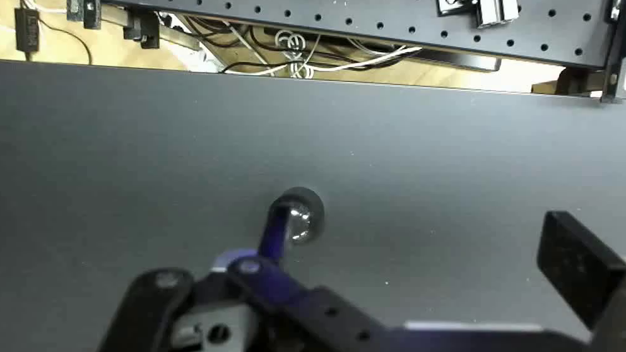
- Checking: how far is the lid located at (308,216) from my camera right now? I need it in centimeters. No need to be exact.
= 46
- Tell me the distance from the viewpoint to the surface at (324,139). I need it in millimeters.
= 483
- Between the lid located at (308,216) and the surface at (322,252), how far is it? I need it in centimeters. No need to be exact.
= 6
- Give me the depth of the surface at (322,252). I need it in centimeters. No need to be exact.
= 50
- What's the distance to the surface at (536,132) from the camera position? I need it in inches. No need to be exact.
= 17
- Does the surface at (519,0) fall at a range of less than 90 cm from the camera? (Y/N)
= Y
